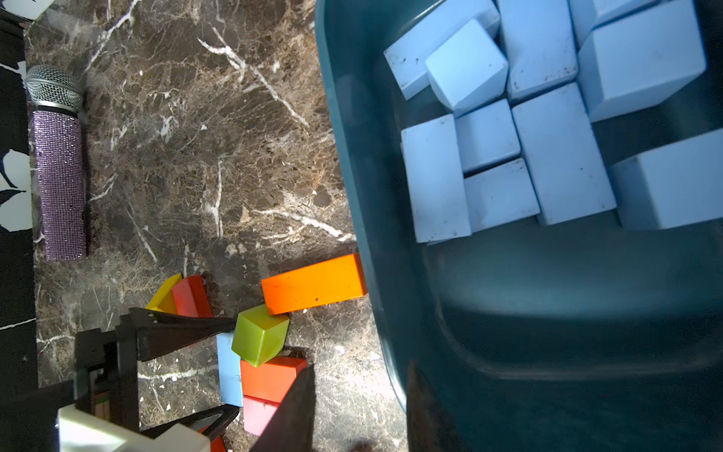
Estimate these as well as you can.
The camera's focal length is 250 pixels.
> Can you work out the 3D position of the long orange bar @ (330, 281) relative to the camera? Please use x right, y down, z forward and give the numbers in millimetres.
[-20, 33, 184]
